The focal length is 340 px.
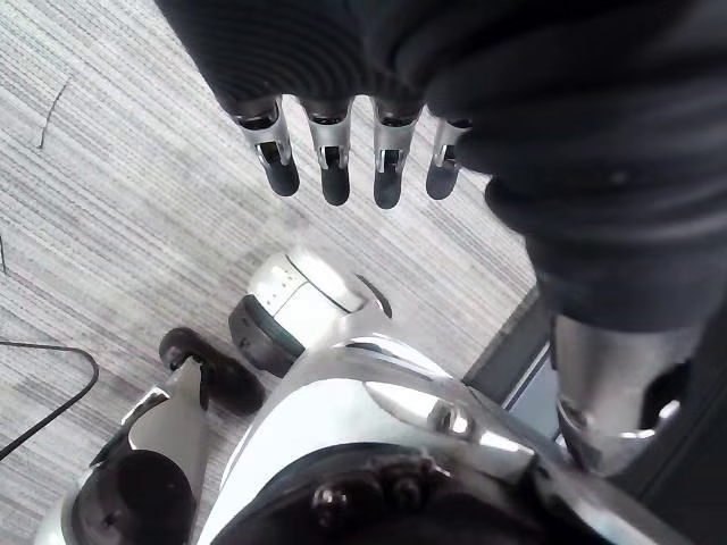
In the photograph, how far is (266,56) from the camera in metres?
0.08

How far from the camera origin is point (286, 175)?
0.537 feet

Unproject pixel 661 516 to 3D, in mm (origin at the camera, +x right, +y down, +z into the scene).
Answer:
(450, 366, 536)

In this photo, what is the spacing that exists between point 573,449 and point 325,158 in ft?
0.49

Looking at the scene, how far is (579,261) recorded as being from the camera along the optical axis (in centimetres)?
6.3

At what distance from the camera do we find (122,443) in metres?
0.30

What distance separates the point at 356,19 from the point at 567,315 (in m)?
0.07

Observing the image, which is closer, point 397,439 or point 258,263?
point 397,439

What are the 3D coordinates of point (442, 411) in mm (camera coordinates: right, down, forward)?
(20, 39, 104)

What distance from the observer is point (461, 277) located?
0.61m

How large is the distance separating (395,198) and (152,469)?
297 mm

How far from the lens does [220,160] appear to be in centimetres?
51.2

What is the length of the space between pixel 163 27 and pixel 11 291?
1.392 feet

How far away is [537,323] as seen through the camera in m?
0.58

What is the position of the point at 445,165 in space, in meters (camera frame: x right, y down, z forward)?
(0.033, -0.054, 0.158)

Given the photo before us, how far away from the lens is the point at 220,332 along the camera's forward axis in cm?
53.8

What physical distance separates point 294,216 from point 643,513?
1.696ft

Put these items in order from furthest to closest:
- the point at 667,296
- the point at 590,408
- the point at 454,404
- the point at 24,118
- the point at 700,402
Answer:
the point at 700,402 → the point at 24,118 → the point at 454,404 → the point at 590,408 → the point at 667,296

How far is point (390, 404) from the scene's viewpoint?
0.11 metres

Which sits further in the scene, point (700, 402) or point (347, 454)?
point (700, 402)

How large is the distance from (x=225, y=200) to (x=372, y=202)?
22.5 centimetres

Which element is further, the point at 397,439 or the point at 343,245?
the point at 343,245

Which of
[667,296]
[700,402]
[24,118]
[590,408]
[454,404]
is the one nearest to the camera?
[667,296]
